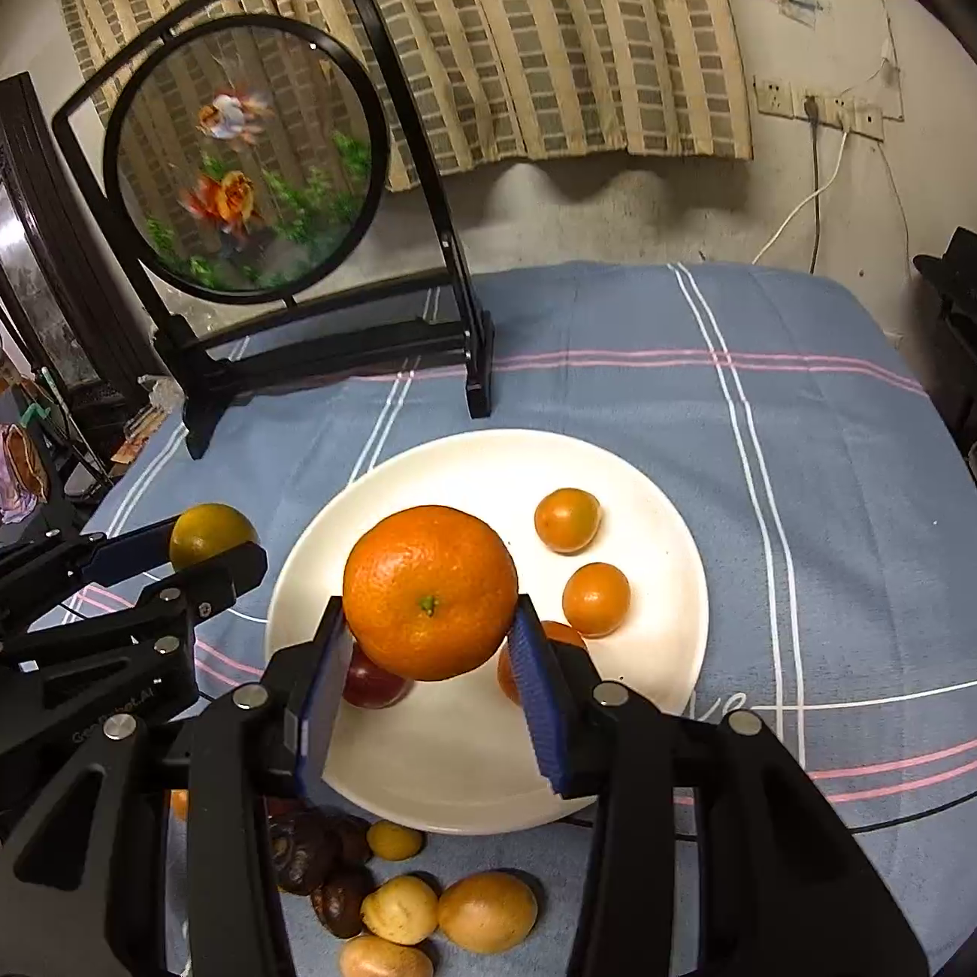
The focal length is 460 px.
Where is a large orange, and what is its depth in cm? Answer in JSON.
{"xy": [428, 578], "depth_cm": 10.0}
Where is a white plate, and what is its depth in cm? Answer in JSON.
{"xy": [440, 761], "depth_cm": 21.3}
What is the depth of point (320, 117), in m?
0.272
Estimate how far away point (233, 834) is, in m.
0.044
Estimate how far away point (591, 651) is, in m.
0.230
